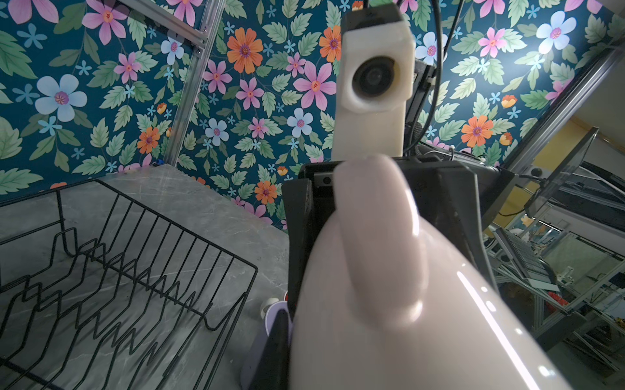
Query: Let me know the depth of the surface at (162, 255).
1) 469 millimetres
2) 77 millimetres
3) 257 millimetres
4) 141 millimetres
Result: 1
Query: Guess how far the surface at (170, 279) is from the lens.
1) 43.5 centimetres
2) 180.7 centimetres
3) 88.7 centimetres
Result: 1
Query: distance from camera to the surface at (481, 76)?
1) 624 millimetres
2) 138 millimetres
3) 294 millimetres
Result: 1
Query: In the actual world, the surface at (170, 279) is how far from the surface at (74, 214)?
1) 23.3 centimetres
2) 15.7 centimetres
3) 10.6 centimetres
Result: 1
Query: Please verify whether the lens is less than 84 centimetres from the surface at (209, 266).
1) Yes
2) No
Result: 1
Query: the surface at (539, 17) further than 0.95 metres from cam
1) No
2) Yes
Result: 1
